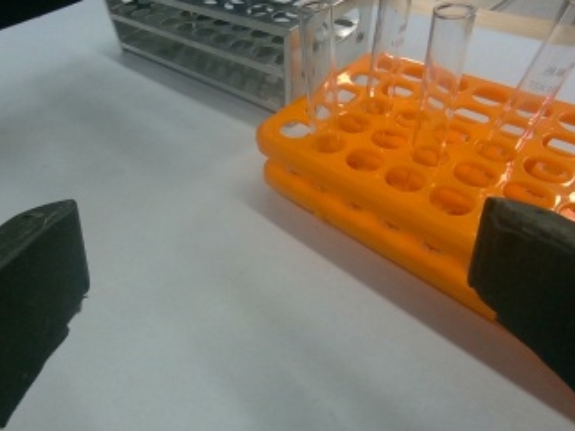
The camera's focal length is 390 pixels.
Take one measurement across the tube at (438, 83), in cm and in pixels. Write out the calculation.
Real size ≈ 1.4 cm
Opposite edges: (423, 80), (456, 87)
Size in pixels = √((456 − 423)² + (87 − 80)²) = 34 px
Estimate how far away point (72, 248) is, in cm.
8.0
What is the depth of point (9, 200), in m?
0.272
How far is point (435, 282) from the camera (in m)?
0.184
